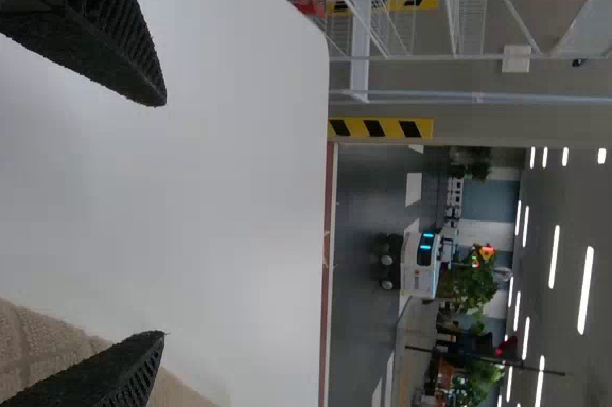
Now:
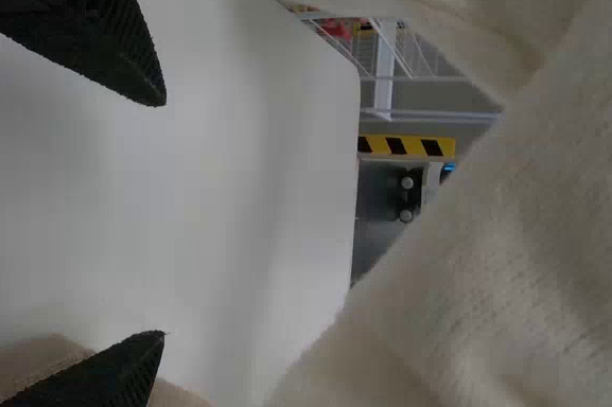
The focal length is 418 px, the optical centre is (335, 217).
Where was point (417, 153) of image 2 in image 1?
[395, 135]
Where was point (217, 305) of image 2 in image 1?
[177, 273]
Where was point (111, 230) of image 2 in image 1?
[46, 184]
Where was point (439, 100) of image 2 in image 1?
[416, 80]
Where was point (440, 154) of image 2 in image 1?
[418, 135]
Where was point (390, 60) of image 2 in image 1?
[366, 40]
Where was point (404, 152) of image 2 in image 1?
[382, 134]
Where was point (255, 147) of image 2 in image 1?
[212, 108]
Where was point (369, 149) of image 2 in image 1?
[347, 133]
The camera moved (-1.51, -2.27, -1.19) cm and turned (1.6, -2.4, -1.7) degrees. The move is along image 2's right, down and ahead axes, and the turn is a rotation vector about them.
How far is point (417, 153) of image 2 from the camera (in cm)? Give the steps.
Match in image 1: (395, 135)
Lens distortion: small
Corrected for the turn = (395, 135) rotated by (-1.6, 2.4, 1.7) degrees = (415, 149)
Disparity in y = 149 - 153 = -4 px, too small to triangulate
Depth ≈ 217.3 cm
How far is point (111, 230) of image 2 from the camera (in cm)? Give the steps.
Match in image 1: (46, 184)
Lens distortion: small
Corrected for the turn = (46, 184) rotated by (-1.6, 2.4, 1.7) degrees = (73, 188)
Disparity in y = 188 - 230 = -42 px
Pixels from centre = 188 - 217 = -29 px
Depth = (focal length * move down - pixels from centre * move ahead) / disparity = (418 * (-2.27) - (-29) * (-1.19)) / (-42) = (-948.86 - 34.51) / (-42) = -983.37 / (-42) = 23.4 cm
